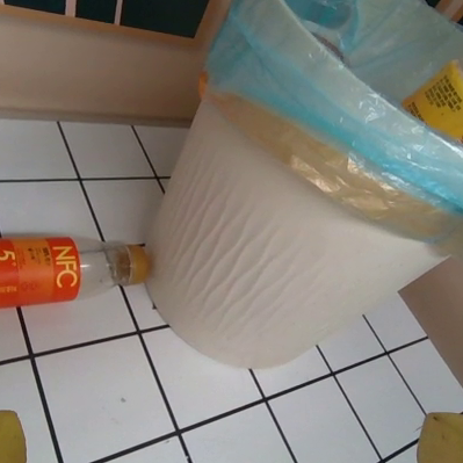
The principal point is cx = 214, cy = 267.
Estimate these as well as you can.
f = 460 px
**Identify the yellow-labelled bottle and give its position relative to the camera as x, y, z in cm, using the axes x right, y down, z forward.**
(15.3, -10.0, 28.8)

